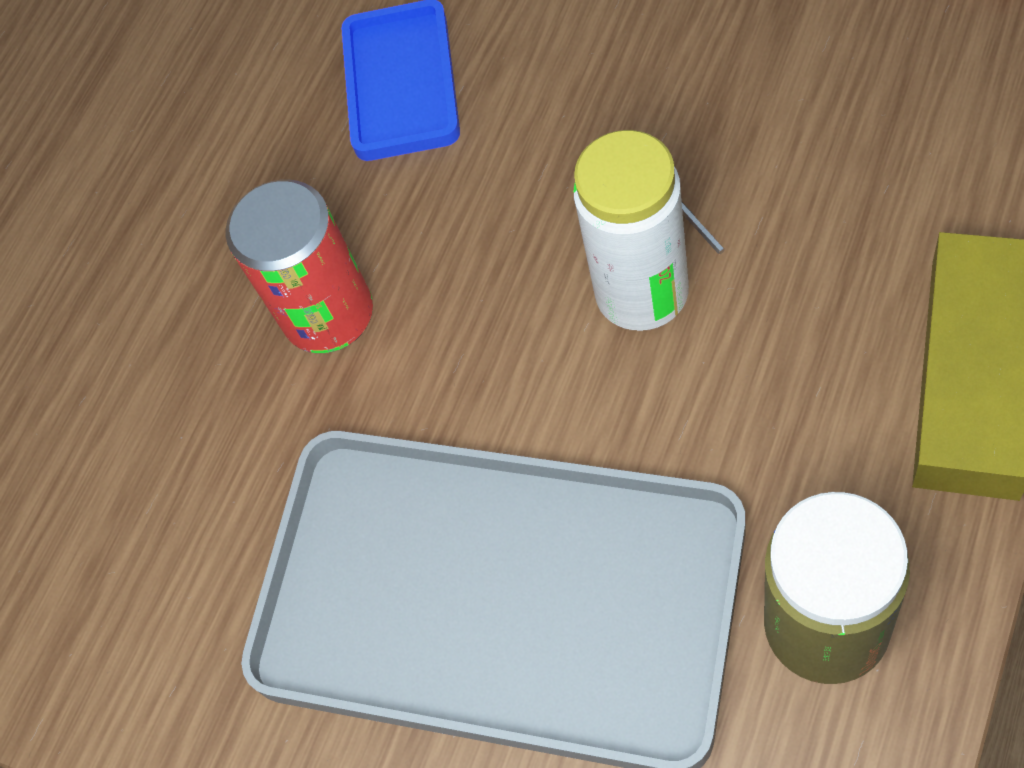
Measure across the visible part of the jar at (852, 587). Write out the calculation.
Physical size: about 7.1 cm
Edge pixels: (765, 586), (906, 589)
Size in pixels = sqrt((906 - 765)^2 + (589 - 586)^2) = 141 px
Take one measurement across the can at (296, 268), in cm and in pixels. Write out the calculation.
Physical size: about 6.4 cm
Edge pixels: (256, 290), (345, 243)
Size in pixels = sqrt((345 - 256)^2 + (290 - 243)^2) = 101 px
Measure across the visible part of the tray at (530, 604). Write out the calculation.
Physical size: about 28.7 cm
Edge pixels: (268, 565), (729, 634)
Size in pixels = sqrt((729 - 268)^2 + (634 - 565)^2) = 466 px
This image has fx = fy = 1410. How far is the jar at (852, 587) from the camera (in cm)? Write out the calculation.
Depth = focal length * physical size / size in pixels = 1410 * 7.1 / 141 = 71.0 cm
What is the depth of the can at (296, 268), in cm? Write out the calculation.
Depth = focal length * physical size / size in pixels = 1410 * 6.4 / 101 = 89.3 cm
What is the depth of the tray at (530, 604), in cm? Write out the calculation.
Depth = focal length * physical size / size in pixels = 1410 * 28.7 / 466 = 86.8 cm
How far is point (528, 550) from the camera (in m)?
0.88
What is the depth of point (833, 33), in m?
1.01
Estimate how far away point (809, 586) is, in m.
0.71
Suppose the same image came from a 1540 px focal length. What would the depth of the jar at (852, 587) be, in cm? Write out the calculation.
Depth = focal length * physical size / size in pixels = 1540 * 7.1 / 141 = 77.5 cm
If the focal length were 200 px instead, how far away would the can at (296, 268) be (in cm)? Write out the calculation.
Depth = focal length * physical size / size in pixels = 200 * 6.4 / 101 = 12.7 cm
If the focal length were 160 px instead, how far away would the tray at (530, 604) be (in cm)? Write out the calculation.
Depth = focal length * physical size / size in pixels = 160 * 28.7 / 466 = 9.9 cm
